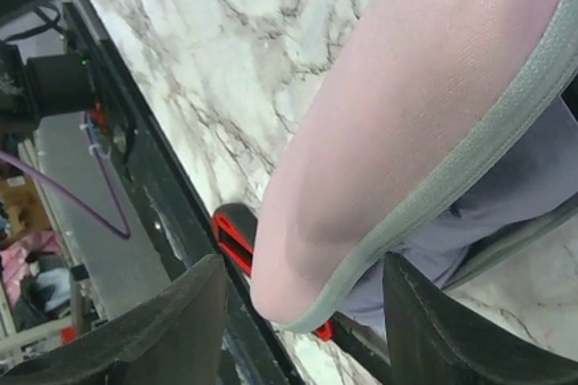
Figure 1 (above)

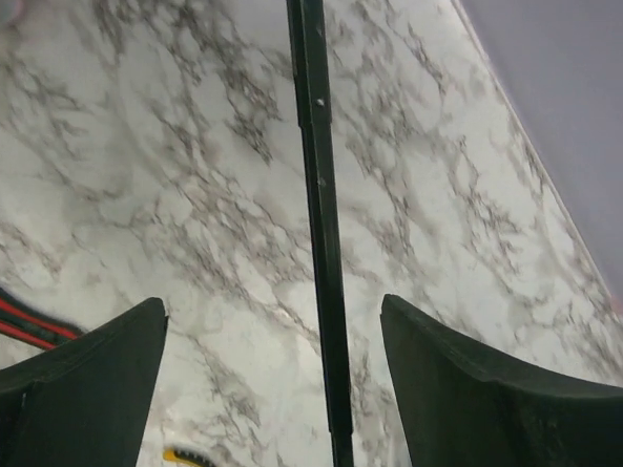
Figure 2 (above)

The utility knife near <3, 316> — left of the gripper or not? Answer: yep
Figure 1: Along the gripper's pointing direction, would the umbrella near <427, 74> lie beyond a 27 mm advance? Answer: nope
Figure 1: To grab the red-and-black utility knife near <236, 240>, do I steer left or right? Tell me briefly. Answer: Confirmed: left.
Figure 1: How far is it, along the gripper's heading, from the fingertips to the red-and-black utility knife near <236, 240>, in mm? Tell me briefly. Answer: 129 mm.
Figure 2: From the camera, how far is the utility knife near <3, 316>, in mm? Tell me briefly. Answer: Somewhere near 422 mm.
